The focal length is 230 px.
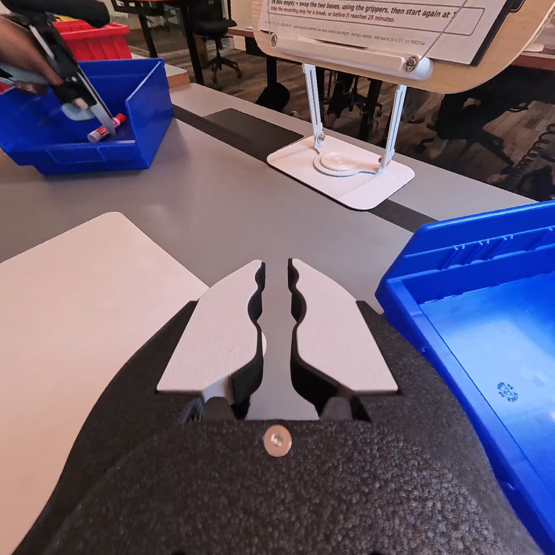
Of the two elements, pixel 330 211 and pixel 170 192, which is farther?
pixel 170 192

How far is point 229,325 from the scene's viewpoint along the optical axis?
8.4 cm

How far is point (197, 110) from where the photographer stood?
598 mm

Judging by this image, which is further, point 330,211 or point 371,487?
point 330,211

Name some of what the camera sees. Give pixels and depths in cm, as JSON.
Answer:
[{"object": "white document stand", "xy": [345, 174], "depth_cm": 38.8}, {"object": "whiteboard", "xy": [75, 300], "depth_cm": 25.1}]

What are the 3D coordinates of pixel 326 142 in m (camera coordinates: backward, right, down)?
(-0.467, 0.099, -0.270)

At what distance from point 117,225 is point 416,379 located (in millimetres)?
384

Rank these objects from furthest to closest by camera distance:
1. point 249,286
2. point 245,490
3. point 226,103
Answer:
1. point 226,103
2. point 249,286
3. point 245,490

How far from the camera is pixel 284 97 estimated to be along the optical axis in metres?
2.32

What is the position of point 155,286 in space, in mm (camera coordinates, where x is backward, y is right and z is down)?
(-262, -137, 10)

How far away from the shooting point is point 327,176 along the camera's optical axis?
15.49 inches

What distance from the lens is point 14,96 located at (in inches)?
15.04

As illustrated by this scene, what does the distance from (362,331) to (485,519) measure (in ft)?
0.15

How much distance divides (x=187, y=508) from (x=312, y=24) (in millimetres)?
424

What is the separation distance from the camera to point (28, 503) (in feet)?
0.51

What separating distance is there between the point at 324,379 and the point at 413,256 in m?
0.16

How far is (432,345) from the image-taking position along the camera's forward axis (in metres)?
0.17

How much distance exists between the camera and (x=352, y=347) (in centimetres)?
7.5
